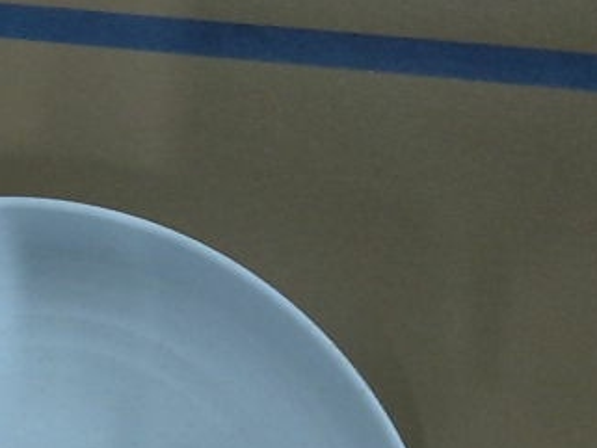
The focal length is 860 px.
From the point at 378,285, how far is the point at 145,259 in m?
0.06

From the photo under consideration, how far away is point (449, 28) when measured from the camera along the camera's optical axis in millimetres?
217

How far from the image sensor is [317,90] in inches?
8.51

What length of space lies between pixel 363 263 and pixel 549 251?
1.77 inches

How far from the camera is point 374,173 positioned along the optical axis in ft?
0.71

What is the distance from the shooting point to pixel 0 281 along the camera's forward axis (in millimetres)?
200

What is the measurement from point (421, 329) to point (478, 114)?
0.179 feet

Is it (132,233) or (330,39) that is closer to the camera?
(132,233)

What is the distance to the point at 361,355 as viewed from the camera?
214mm

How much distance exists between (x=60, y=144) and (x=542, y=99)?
0.391 ft

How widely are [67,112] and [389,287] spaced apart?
9.1 centimetres

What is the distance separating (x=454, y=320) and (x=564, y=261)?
0.099ft

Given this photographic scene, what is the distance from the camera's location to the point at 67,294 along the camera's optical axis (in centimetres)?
20.0

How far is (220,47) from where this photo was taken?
8.51 inches

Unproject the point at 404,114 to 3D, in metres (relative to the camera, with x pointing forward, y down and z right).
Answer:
(0.216, -0.027, 0.026)

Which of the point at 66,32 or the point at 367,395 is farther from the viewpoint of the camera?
the point at 66,32

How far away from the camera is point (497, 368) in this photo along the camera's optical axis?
213mm

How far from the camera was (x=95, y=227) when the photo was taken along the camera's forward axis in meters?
0.19

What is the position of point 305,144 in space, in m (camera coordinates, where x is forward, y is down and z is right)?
(0.215, -0.020, 0.002)

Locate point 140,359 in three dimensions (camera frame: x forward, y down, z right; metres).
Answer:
(0.203, 0.033, -0.038)

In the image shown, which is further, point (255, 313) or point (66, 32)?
point (66, 32)
